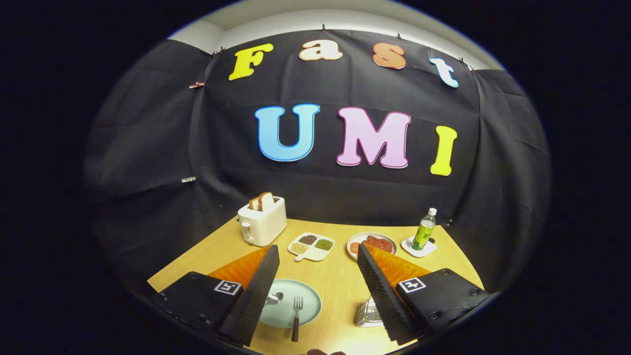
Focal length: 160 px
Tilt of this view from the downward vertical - 78 deg
